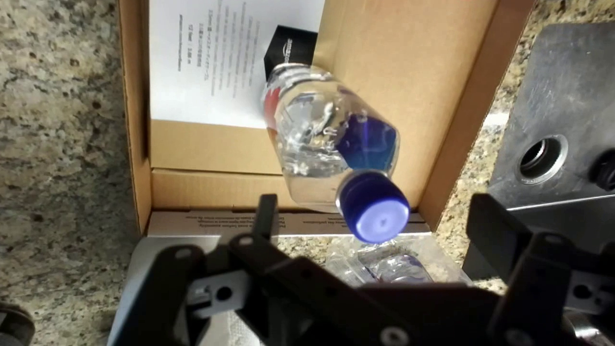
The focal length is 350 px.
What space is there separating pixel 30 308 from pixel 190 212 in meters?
0.215

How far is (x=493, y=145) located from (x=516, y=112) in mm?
242

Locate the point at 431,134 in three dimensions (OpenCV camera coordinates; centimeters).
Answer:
(13.7, -4.4, 39.7)

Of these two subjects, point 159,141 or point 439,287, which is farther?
point 159,141

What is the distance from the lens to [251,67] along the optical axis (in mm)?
289

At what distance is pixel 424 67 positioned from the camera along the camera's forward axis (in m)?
0.353

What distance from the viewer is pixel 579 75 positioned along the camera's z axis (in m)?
0.608

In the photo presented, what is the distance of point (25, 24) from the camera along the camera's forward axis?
10.35 inches

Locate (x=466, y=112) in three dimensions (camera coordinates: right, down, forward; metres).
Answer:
(0.166, -0.065, 0.375)

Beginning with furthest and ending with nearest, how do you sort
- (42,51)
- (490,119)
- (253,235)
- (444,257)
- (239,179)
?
(444,257), (490,119), (239,179), (42,51), (253,235)

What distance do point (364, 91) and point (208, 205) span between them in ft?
0.660

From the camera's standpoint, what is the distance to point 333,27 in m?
0.290

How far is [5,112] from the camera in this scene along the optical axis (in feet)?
0.948

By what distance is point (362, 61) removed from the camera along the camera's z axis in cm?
33.5

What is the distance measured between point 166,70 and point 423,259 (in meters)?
0.407

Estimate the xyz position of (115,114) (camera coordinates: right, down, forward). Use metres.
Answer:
(-0.171, -0.052, 0.309)

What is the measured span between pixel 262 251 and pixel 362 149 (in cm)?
9.8

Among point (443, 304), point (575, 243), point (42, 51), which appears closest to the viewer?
point (443, 304)

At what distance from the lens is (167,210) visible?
0.366 meters

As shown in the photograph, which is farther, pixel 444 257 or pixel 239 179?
pixel 444 257

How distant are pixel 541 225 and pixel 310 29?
730 mm

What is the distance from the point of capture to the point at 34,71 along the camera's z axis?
279 millimetres
